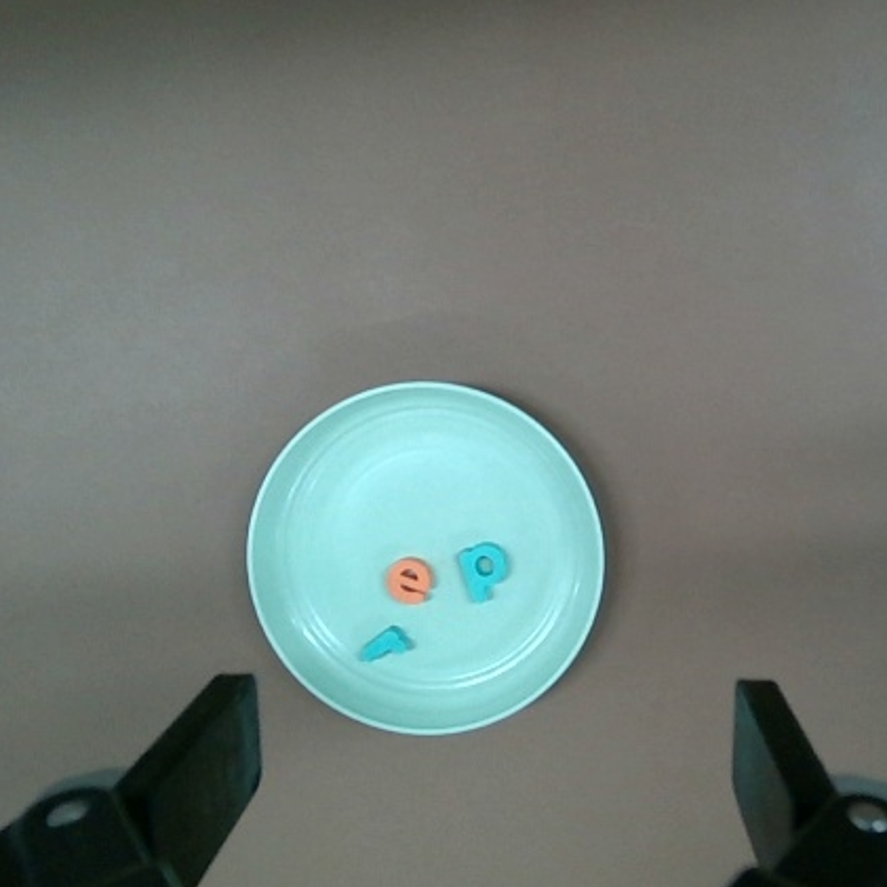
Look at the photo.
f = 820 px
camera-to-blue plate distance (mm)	469
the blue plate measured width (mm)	199
